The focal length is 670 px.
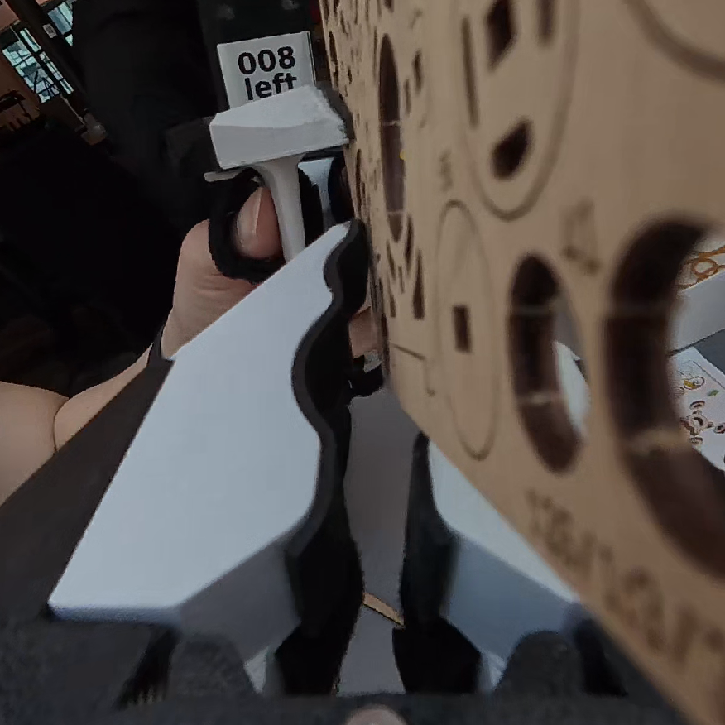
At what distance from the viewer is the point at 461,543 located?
7.2cm

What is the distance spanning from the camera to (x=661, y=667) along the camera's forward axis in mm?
53

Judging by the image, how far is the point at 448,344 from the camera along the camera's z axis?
7.7cm

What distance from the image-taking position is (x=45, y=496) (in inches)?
3.10

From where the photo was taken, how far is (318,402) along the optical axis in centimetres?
10.5

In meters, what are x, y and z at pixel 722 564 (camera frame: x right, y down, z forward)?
(0.023, 0.013, 0.044)

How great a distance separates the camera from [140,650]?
65 mm

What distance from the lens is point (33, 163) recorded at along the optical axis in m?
1.391

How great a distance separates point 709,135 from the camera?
0.107ft

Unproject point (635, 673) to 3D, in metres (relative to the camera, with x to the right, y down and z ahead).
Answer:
(0.024, 0.026, 0.061)

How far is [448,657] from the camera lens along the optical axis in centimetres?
28.2

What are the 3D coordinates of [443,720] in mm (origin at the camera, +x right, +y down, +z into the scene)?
(7, 27, 55)
